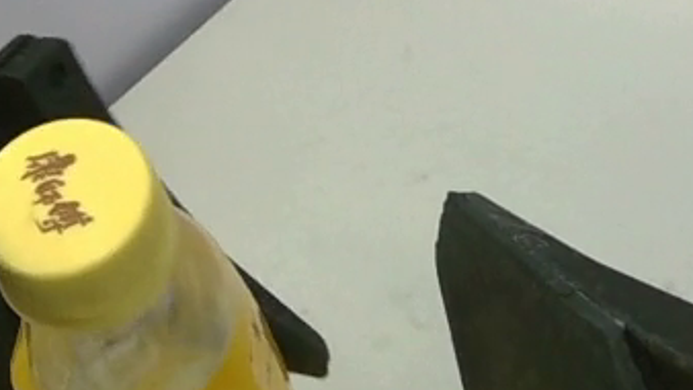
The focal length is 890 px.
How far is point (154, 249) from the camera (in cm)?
14.9
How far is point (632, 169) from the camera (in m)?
0.668
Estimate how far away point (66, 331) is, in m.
0.152
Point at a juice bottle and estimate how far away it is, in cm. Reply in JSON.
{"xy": [148, 368], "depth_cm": 16.5}
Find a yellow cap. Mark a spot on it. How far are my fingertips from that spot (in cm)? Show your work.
Where the fingertips would meet: pixel (199, 200), depth ≈ 14.9 cm
Yellow cap: pixel (68, 210), depth ≈ 14.4 cm
Ahead = object depth − fingertip depth = 14.4 − 14.9 = -0.5 cm
Right of the fingertips ≈ -2.1 cm
Down from the fingertips ≈ 0.1 cm
Straight-line distance = √(ahead² + right² + down²) = √((-0.5)² + (-2.1)² + 0.1²) = 2.2 cm
